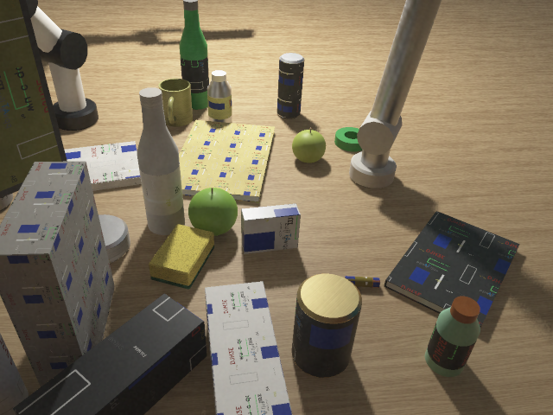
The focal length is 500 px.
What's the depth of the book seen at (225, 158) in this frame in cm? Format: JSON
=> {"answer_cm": 95.6}
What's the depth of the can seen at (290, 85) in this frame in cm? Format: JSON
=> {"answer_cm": 106.7}
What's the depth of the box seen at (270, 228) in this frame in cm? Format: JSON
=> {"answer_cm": 74.9}
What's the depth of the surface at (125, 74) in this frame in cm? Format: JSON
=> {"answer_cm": 127.2}
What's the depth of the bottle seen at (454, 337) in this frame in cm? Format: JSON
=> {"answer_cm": 57.2}
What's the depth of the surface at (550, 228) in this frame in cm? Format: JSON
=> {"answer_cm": 85.0}
